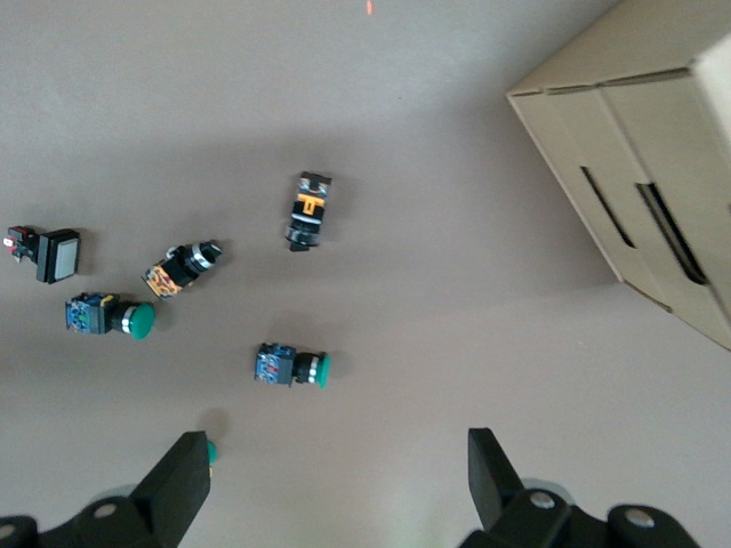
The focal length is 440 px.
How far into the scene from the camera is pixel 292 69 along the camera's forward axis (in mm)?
403

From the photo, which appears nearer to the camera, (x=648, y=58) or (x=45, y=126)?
(x=648, y=58)

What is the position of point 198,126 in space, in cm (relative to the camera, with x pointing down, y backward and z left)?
(-14.2, -41.8, 16.1)

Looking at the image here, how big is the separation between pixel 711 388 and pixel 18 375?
820mm

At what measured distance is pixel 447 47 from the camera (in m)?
0.40

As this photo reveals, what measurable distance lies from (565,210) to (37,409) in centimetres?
64.3

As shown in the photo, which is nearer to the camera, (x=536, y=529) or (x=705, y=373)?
(x=536, y=529)

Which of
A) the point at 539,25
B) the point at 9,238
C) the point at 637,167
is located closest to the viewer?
the point at 637,167

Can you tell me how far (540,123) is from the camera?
38.3 centimetres

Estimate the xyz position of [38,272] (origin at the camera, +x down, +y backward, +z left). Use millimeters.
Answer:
(-3, -430, 324)

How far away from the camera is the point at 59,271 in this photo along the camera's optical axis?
1.433 ft

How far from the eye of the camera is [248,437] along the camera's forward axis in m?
0.54

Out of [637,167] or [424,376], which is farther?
[424,376]

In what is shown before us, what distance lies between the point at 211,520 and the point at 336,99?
55.1 centimetres

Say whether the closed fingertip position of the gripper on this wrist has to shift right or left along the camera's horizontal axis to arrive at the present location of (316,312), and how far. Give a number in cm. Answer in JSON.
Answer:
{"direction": "left", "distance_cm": 4.5}

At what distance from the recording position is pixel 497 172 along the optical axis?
439 millimetres

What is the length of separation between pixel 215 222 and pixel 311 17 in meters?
0.21

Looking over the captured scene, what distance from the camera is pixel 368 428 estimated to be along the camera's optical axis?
54.1 centimetres

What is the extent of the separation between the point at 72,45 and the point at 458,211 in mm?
388

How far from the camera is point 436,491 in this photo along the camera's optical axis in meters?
0.58

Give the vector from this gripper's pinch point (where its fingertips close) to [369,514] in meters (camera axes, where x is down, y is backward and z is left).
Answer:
(0.260, -0.425, -0.013)

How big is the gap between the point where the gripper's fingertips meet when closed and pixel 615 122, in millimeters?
243

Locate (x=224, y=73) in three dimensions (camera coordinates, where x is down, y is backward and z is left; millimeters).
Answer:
(-185, -403, 132)

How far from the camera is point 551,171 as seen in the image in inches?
17.28

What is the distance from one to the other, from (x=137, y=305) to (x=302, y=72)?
0.29m

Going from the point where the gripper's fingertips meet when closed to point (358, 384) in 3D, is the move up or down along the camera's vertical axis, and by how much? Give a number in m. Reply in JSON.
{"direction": "down", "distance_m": 0.067}

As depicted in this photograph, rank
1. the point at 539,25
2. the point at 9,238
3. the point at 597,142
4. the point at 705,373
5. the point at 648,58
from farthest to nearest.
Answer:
the point at 705,373 > the point at 9,238 > the point at 539,25 > the point at 597,142 > the point at 648,58
